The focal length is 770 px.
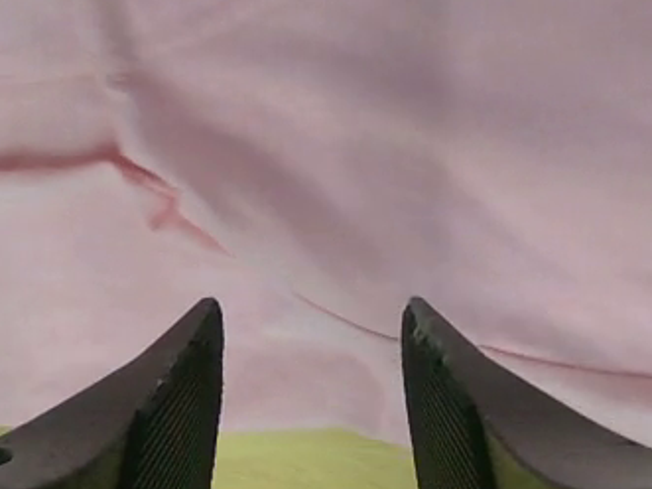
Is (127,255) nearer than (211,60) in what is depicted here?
No

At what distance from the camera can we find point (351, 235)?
8.74 inches

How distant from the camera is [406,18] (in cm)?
19.1

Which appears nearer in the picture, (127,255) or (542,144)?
(542,144)

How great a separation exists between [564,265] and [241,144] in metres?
0.10

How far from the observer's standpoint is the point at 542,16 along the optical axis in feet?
0.61

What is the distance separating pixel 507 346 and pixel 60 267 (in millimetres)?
140

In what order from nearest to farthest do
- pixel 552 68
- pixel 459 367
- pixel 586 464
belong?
pixel 586 464, pixel 459 367, pixel 552 68

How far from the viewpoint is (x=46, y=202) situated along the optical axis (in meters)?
0.23

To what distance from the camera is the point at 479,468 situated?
3.15 inches

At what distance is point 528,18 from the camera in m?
0.19

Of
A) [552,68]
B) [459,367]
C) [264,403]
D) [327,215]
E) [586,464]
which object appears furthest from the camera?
[264,403]

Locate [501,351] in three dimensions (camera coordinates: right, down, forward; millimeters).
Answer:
(53, 33, 234)

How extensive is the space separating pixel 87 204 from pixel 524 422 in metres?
0.17

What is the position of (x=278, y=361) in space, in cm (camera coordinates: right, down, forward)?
(-1.5, 3.7, 24.6)

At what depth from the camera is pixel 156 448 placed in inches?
3.40

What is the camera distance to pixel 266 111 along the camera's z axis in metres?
0.21

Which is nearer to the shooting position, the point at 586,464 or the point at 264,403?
the point at 586,464

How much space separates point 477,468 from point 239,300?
16.1 centimetres

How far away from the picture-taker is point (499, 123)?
0.20m

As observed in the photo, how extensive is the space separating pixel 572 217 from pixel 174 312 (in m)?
0.12

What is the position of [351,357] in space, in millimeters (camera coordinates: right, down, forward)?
(8, 35, 242)

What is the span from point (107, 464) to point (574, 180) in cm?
16.5
